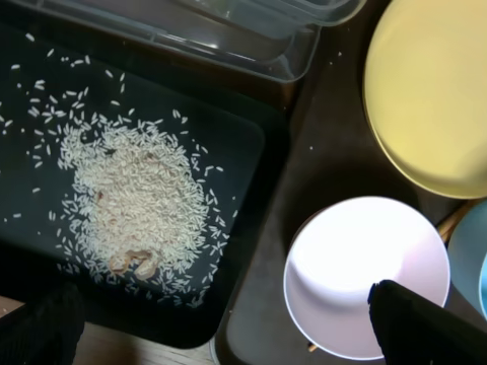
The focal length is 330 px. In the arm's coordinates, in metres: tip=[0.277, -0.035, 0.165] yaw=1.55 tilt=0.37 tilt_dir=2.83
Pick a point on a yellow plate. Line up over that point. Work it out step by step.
Yellow plate: pixel (456, 71)
Where the gripper would land: (199, 202)
Gap right in the image ≈ 0.211 m
Gap up in the image ≈ 0.110 m
Image right, in the arm's axes = (cos(yaw), sin(yaw)) = (cos(1.55), sin(1.55)) = (0.021, 1.000)
Image up, in the arm's axes = (-sin(yaw), cos(yaw)) = (-1.000, 0.021)
Move = gap right × image right + gap up × image up = 0.211 × (0.021, 1.000) + 0.110 × (-1.000, 0.021) = (-0.106, 0.213) m
Target = tip + move = (0.277, -0.035) + (-0.106, 0.213) = (0.171, 0.178) m
Distance to move = √((-0.106)² + 0.213²) = 0.238 m
Already lined up (within 0.02 m)? 0.238 ≥ 0.02, so no
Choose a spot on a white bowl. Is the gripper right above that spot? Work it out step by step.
White bowl: pixel (367, 241)
Where the gripper would land: (199, 202)
Gap right in the image ≈ 0.141 m
Gap up in the image ≈ -0.033 m
Image right, in the arm's axes = (cos(yaw), sin(yaw)) = (cos(1.55), sin(1.55)) = (0.021, 1.000)
Image up, in the arm's axes = (-sin(yaw), cos(yaw)) = (-1.000, 0.021)
Move = gap right × image right + gap up × image up = 0.141 × (0.021, 1.000) + (-0.033) × (-1.000, 0.021) = (0.036, 0.140) m
Target = tip + move = (0.277, -0.035) + (0.036, 0.140) = (0.313, 0.105) m
Distance to move = √(0.036² + 0.140²) = 0.145 m
Lined up (within 0.02 m)? 0.145 ≥ 0.02, so no
